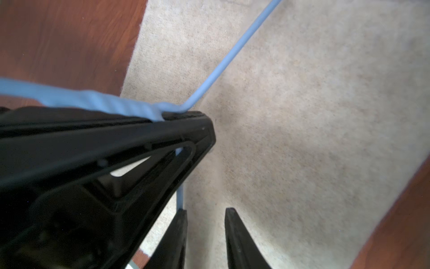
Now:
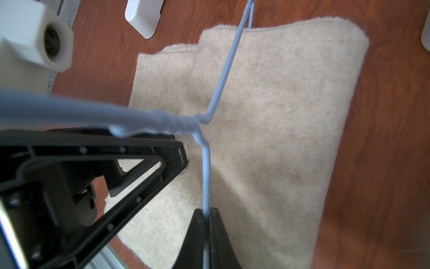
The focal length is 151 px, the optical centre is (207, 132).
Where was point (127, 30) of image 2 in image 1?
out of view
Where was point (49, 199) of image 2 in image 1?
moved
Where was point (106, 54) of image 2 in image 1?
out of view
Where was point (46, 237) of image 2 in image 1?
on the gripper
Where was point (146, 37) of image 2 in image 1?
out of view
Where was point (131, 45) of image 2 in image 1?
out of view
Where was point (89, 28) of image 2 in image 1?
out of view
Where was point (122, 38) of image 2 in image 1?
out of view
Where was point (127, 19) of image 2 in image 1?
out of view
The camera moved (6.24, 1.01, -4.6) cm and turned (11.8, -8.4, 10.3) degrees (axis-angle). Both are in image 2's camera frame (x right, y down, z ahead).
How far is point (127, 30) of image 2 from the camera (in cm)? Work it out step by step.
Match in image 1: out of view, so can't triangulate
Estimated depth ≈ 33.2 cm
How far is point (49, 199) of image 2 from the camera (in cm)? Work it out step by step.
Match in image 1: it moved, so can't triangulate
Estimated depth ≈ 6.9 cm
